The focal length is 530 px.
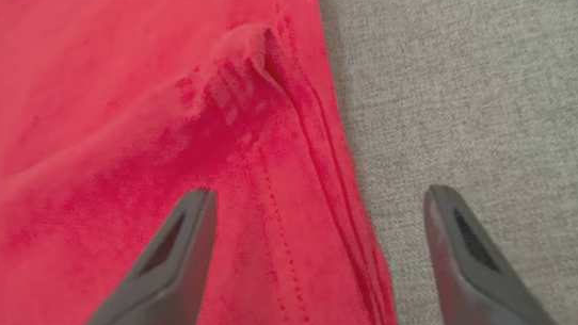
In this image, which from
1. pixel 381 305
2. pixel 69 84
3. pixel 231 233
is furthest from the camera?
pixel 69 84

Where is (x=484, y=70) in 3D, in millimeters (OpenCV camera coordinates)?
(56, -26, 145)

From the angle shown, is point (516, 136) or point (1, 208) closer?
point (516, 136)

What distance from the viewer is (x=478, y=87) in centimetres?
14.3

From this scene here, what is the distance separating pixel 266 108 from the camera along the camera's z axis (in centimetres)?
15.2

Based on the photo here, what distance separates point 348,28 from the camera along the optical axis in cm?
17.4

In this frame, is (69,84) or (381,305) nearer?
(381,305)

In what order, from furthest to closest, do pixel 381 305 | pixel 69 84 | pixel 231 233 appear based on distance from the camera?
pixel 69 84
pixel 231 233
pixel 381 305

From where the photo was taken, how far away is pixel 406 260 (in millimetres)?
125

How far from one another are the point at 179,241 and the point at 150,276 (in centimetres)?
1.0

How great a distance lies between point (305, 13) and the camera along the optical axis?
0.17 m

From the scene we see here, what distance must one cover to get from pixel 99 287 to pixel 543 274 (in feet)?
0.38

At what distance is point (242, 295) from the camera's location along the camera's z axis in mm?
136

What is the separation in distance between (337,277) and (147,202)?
63 mm

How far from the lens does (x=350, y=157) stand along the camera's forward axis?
14.4 cm

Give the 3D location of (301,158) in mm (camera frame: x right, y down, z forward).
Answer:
(4, -1, 144)

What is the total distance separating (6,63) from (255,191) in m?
0.15

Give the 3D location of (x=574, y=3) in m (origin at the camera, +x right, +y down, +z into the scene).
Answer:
(0.084, -0.047, 0.148)

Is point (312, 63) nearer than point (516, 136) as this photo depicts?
No

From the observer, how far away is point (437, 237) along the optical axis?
0.315 ft

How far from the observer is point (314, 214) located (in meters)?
0.14

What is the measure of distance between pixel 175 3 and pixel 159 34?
0.02 metres
